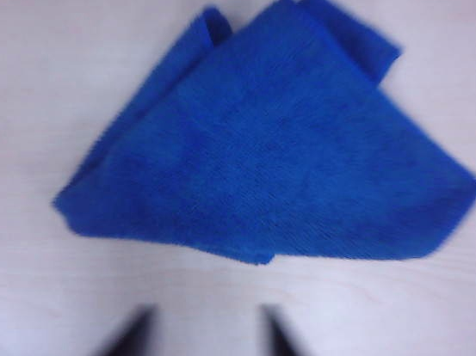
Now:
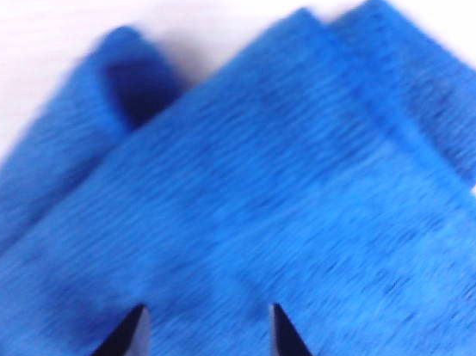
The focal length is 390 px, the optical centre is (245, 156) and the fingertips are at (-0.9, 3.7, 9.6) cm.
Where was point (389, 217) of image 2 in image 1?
[333, 95]
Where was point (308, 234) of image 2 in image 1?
[295, 101]
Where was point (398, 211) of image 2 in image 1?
[336, 91]
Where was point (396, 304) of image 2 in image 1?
[343, 148]
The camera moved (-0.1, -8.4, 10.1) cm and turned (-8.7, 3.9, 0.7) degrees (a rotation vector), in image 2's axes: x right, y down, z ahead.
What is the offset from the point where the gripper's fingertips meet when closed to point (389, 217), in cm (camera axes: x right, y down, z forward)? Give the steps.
In image 1: (333, 95)
Lens distortion: small
Corrected for the turn = (333, 95) rotated by (8.7, -3.9, -0.7) degrees = (307, 33)
Parallax in y = 33 - 217 = -184 px
Pixels from centre = 33 - 156 = -123 px
Depth = (focal length * move down - pixels from centre * move ahead) / parallax = (390 * (-8.4) - (-123) * 10.1) / (-184) = (-3276 - (-1242.3)) / (-184) = -2033.7 / (-184) = 11.1 cm
Right of the camera = (x - centre x) * depth / focal length = (389 - 245) * 11.1 / 390 = 4.1 cm
Down from the camera = (y - centre y) * depth / focal length = (217 - 156) * 11.1 / 390 = 1.7 cm
From the fingertips = (right, down, depth) - fingertips = (4.1, 1.7, 11.1) - (-0.9, 3.7, 9.6) = (5.0, -2.0, 1.5) cm
Between the fingers? no
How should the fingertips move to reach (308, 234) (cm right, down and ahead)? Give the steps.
In image 1: (295, 101)
Lens distortion: small
Corrected for the turn = (295, 101) rotated by (8.7, -3.9, -0.7) degrees = (268, 39)
Parallax in y = 39 - 234 = -195 px
Pixels from centre = 39 - 156 = -117 px
Depth = (focal length * move down - pixels from centre * move ahead) / parallax = (390 * (-8.4) - (-117) * 10.1) / (-195) = (-3276 - (-1181.7)) / (-195) = -2094.3 / (-195) = 10.7 cm
Right of the camera = (x - centre x) * depth / focal length = (308 - 245) * 10.7 / 390 = 1.7 cm
Down from the camera = (y - centre y) * depth / focal length = (234 - 156) * 10.7 / 390 = 2.1 cm
From the fingertips = (right, down, depth) - fingertips = (1.7, 2.1, 10.7) - (-0.9, 3.7, 9.6) = (2.6, -1.6, 1.1) cm
Between the fingers? no
